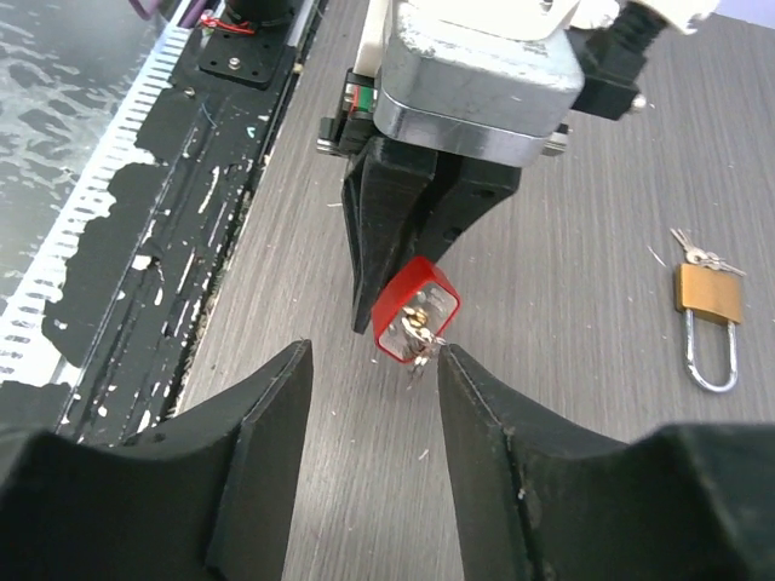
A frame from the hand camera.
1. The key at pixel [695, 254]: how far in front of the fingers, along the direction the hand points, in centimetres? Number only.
23.9
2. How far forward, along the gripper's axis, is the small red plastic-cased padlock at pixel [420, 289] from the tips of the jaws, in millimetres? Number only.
28
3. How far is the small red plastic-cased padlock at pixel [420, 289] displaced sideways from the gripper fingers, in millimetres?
right 16
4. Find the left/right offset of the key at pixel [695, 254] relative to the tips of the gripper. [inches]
right 12.0
